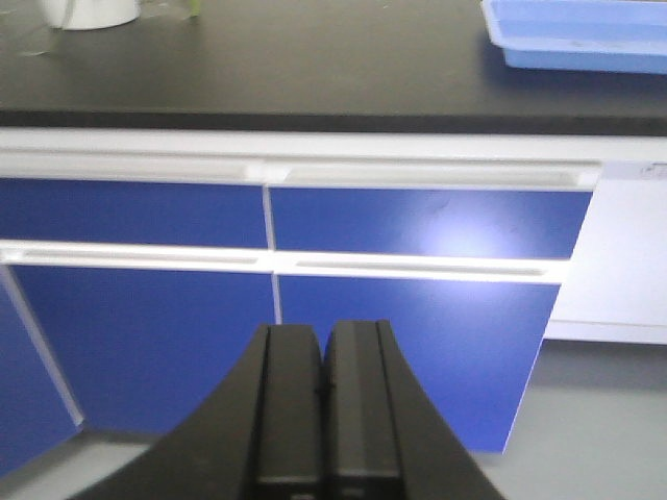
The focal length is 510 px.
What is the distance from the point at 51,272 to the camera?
74.8 cm

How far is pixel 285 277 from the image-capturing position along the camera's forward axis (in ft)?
2.365

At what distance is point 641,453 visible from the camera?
40.92 inches

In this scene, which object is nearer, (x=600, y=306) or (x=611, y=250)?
(x=611, y=250)

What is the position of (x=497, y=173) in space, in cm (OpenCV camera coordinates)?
(20.0, -6.4, 59.6)

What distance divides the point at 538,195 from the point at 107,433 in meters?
0.966

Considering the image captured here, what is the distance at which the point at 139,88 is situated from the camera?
611 millimetres

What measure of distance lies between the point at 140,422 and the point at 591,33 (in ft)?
3.275

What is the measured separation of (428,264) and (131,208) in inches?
15.57

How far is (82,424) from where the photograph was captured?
98.7cm

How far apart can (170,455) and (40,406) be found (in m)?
0.990

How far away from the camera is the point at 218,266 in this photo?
717 millimetres

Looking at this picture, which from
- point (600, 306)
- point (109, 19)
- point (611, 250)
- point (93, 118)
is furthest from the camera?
point (600, 306)

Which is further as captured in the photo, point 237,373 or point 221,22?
point 221,22

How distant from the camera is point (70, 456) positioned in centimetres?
104.0

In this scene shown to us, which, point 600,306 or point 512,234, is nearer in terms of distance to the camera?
point 512,234

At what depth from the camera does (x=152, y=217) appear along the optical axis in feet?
2.220

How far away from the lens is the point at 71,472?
1016mm

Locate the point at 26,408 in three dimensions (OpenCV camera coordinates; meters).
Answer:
(-0.506, 0.307, 0.883)

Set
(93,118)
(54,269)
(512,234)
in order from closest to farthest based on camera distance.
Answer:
(93,118) → (512,234) → (54,269)

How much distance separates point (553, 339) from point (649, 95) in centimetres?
85.9

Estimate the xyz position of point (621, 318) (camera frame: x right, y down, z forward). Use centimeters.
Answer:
(67.4, 20.3, 118.0)

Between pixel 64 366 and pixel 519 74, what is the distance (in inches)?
32.95
